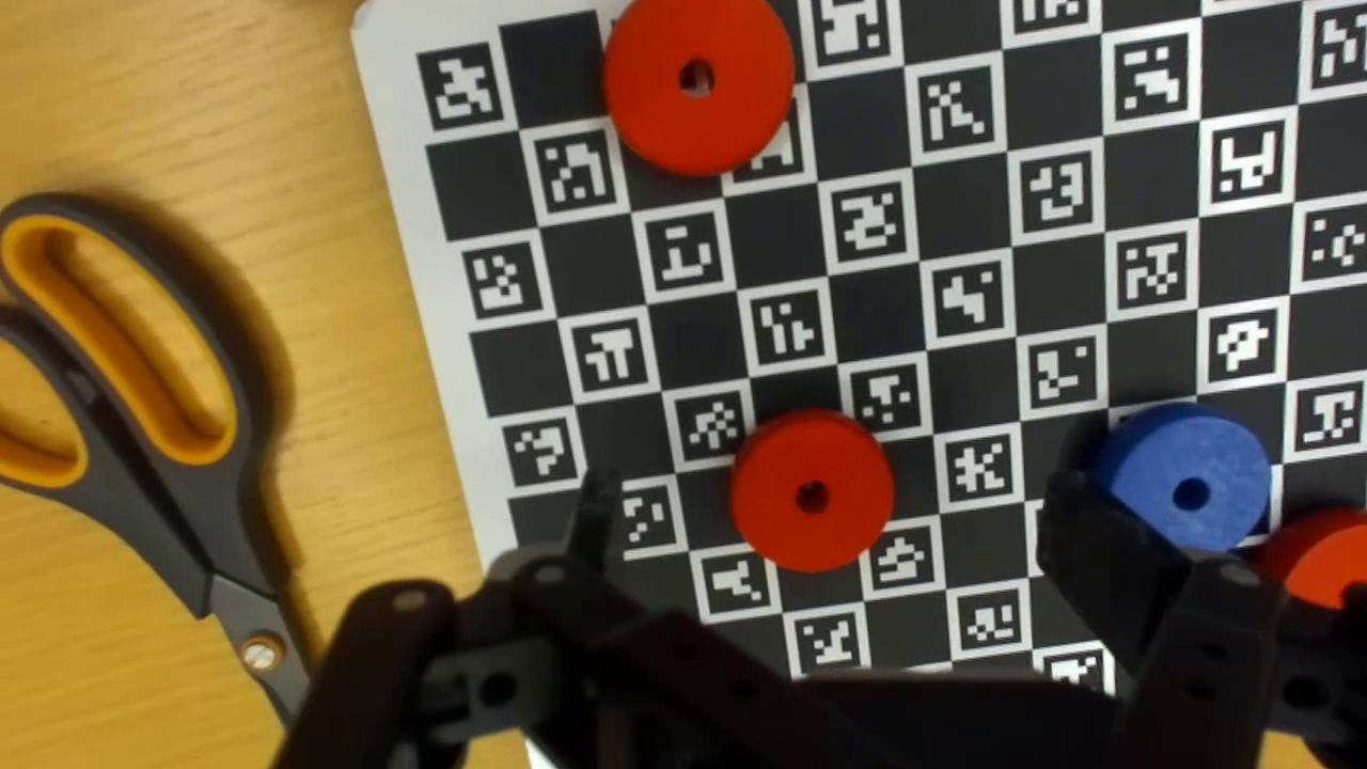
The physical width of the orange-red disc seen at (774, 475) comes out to 3.6 cm.
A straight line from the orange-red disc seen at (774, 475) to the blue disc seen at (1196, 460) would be 9.3 cm long.
